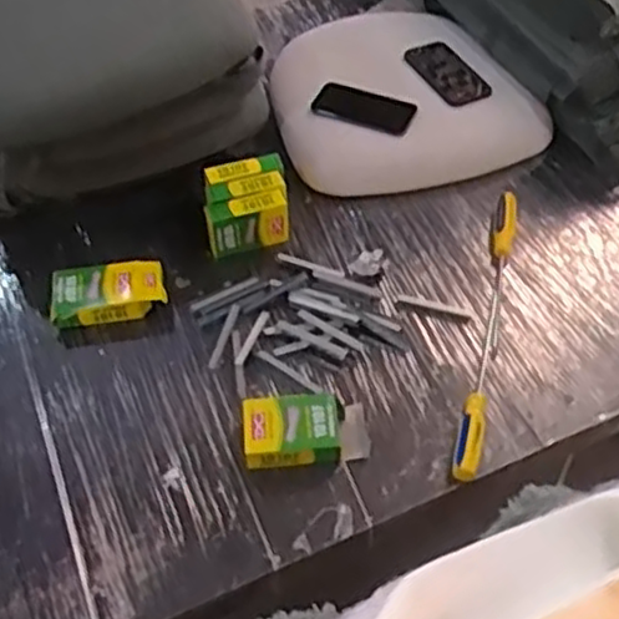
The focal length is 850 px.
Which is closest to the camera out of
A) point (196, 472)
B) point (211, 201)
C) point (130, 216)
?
point (196, 472)

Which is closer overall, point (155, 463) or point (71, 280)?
point (155, 463)

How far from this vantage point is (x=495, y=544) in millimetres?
585

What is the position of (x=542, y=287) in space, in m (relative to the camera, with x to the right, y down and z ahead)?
(0.326, -0.031, 1.177)

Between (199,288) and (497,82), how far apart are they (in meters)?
0.598

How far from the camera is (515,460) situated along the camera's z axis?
1005 mm

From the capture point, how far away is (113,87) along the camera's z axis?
117.9 cm

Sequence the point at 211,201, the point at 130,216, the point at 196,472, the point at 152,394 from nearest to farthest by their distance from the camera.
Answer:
1. the point at 196,472
2. the point at 152,394
3. the point at 211,201
4. the point at 130,216

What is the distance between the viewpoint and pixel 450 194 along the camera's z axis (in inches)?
51.58

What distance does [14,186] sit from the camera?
4.140 feet

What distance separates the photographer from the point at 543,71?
1.377 meters

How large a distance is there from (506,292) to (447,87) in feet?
1.316

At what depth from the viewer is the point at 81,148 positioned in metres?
1.212

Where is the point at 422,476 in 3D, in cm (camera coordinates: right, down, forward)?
(13.2, 19.4, 98.6)

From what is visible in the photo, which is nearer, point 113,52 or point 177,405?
point 177,405

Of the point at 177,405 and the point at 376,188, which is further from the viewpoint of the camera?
the point at 376,188

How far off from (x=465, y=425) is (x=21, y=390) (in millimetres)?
577

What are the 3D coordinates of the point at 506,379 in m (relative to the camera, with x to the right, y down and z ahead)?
(0.248, 0.088, 1.065)

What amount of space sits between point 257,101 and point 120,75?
26.2 cm

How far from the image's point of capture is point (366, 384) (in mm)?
1068

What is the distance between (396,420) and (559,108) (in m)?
0.614

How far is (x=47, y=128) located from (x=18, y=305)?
0.835 feet

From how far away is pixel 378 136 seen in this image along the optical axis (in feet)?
4.363
